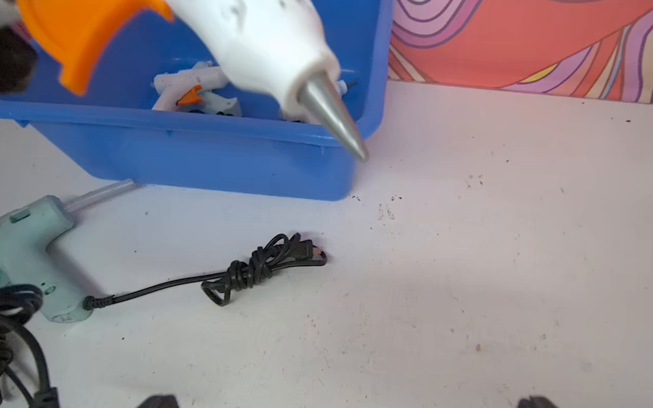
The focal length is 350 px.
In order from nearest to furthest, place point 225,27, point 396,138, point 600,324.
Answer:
point 225,27 < point 600,324 < point 396,138

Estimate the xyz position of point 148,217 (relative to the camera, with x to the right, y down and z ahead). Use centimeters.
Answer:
(-20.6, 1.6, 42.8)

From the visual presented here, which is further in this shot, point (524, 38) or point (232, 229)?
point (524, 38)

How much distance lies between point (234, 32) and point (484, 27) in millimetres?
526

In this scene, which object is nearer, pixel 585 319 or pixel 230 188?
pixel 585 319

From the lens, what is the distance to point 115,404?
0.308 m

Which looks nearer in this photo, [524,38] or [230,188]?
[230,188]

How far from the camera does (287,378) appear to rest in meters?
0.309

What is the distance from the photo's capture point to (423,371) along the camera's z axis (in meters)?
0.304

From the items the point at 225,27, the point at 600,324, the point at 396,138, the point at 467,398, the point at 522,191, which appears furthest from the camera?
the point at 396,138

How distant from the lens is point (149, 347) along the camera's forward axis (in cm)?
33.6

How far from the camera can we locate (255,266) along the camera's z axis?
1.156ft

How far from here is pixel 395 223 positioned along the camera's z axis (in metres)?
0.400

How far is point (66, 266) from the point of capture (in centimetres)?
39.5

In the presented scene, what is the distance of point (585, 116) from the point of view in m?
0.490

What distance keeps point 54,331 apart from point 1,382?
0.050 meters

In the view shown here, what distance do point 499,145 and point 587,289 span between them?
20.5 cm

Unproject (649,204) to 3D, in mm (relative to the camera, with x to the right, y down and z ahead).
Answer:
(394, 1, 393)

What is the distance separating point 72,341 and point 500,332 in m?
0.407

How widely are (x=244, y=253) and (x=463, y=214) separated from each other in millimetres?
256

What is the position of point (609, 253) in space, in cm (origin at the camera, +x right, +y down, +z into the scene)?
(31.4, 5.1, 35.9)

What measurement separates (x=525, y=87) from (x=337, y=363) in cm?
50.7

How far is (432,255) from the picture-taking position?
1.224ft
